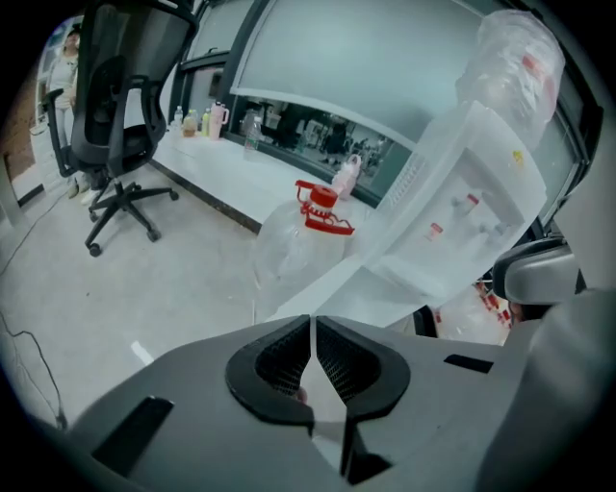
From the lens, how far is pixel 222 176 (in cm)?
70.7

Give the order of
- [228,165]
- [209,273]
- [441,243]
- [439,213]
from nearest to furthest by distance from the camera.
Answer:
[439,213]
[441,243]
[209,273]
[228,165]

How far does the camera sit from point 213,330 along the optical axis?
43.0 centimetres

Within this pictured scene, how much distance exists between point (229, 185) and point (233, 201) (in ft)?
0.30

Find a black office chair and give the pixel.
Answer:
(120, 116)

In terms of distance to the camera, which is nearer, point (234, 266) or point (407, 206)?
point (407, 206)

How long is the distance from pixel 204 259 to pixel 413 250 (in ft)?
2.69

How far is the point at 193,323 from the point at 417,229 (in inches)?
29.99

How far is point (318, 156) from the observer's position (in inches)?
34.89

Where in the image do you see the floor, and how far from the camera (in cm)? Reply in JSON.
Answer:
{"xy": [197, 279], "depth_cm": 53.1}

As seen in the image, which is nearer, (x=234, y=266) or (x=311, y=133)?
(x=234, y=266)

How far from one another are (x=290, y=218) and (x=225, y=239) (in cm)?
60.0

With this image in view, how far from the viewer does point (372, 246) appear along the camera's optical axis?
33.9 centimetres

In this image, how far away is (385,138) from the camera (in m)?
0.67

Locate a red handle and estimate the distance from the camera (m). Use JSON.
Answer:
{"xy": [328, 226], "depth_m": 0.261}

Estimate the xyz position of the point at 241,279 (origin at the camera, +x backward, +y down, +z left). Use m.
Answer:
(-0.612, 0.153, 0.327)

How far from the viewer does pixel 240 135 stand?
902 mm

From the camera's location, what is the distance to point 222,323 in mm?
461

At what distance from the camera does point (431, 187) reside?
21.5 cm

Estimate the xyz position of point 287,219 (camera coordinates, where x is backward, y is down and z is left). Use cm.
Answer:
(-31.9, -5.8, 5.8)
